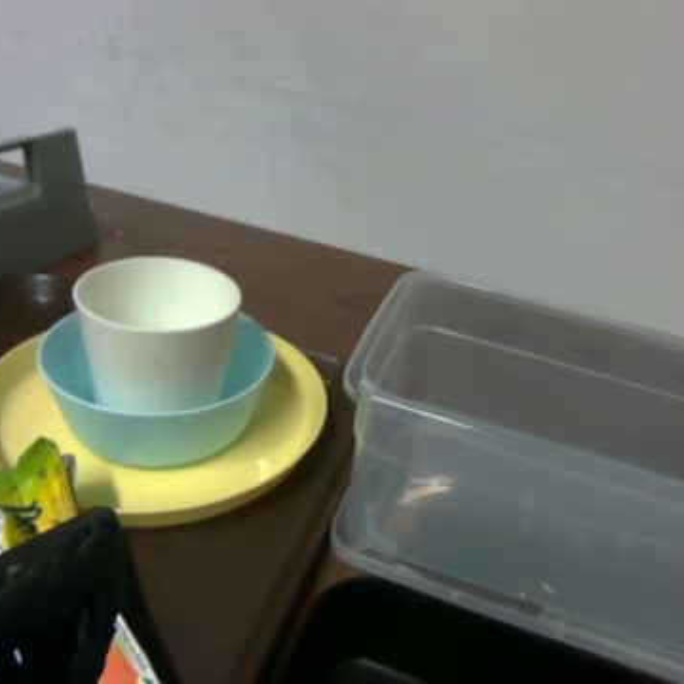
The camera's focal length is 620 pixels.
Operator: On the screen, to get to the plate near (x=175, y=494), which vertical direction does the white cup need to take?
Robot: Down
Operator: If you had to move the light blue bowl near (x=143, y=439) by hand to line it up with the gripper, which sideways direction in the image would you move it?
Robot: Right
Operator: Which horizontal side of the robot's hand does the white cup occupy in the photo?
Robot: Left
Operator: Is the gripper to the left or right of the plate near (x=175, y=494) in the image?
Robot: Right
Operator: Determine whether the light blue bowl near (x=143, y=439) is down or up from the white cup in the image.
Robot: Down
